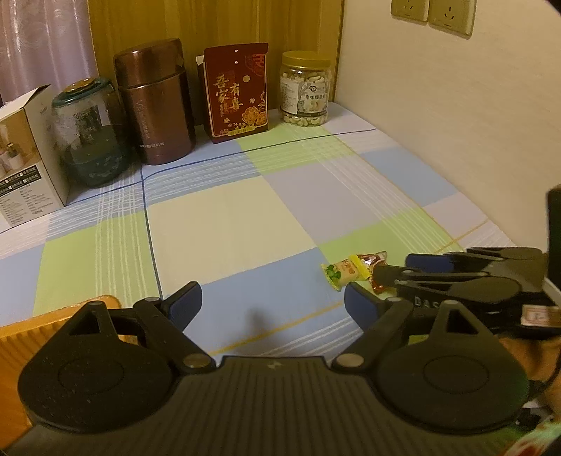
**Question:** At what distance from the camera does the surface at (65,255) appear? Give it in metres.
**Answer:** Close to 0.262 m.

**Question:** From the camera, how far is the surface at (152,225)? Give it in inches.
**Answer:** 12.1 in or so.

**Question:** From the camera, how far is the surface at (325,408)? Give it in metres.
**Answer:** I'd estimate 0.044 m.

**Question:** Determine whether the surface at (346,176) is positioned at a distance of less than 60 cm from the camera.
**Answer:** Yes.

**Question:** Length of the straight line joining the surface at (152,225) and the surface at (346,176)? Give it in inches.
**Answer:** About 11.0 in.

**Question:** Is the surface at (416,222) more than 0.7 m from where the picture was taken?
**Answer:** No.

